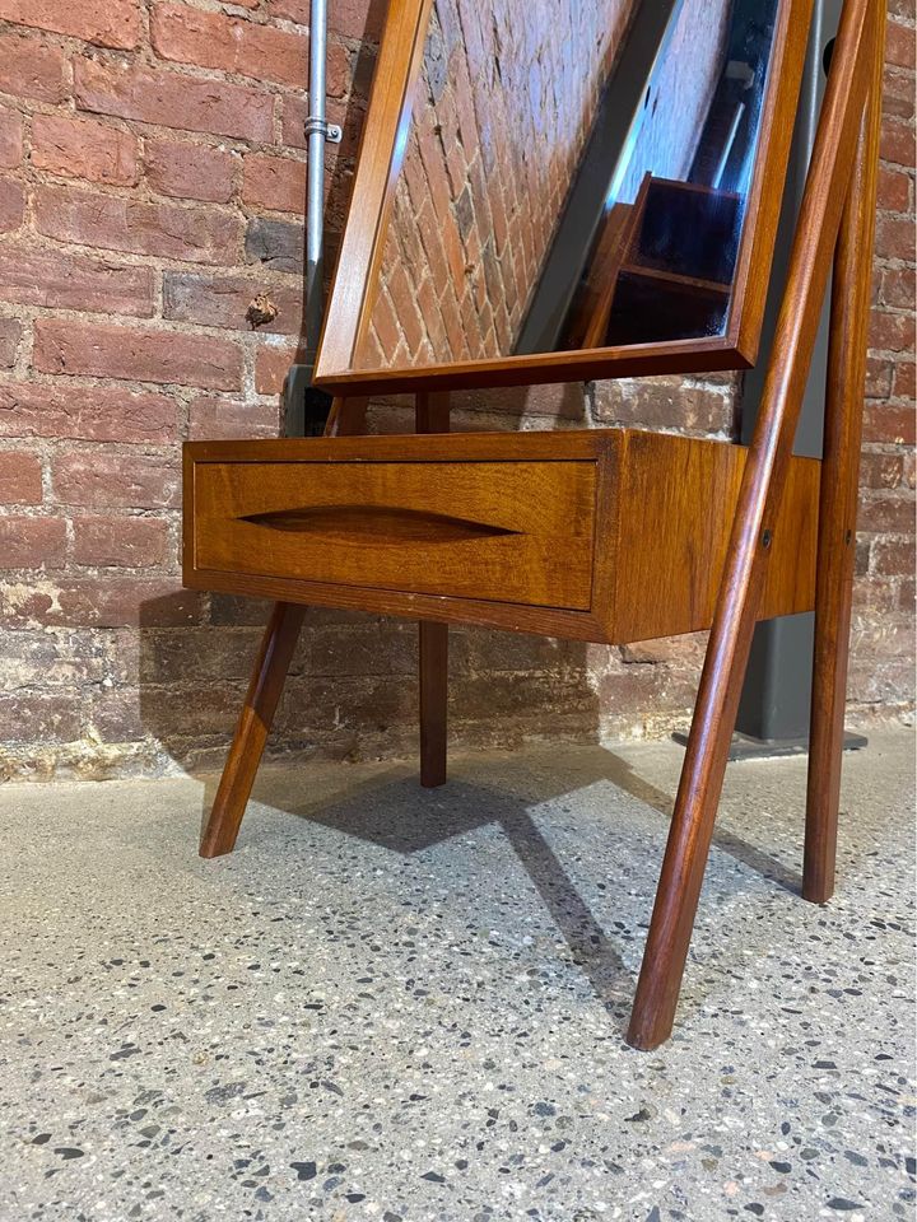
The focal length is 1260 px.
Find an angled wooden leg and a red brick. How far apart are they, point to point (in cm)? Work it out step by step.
Angled wooden leg: pixel (265, 685), depth ≈ 118.0 cm
Red brick: pixel (136, 354), depth ≈ 134.0 cm
Offset across the image ≈ 37.8 cm
Depth offset = 134.0 - 118.0 = 16.0 cm
Total distance = √(offset across the image² + depth offset²) = √(37.8² + 16.0²) = 41.0 cm
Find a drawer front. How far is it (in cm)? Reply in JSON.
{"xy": [406, 525], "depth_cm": 98.4}
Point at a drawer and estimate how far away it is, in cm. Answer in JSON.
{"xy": [489, 526], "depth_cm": 93.8}
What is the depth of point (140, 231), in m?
1.329
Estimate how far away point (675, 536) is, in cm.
92.6
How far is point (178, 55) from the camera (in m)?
1.316
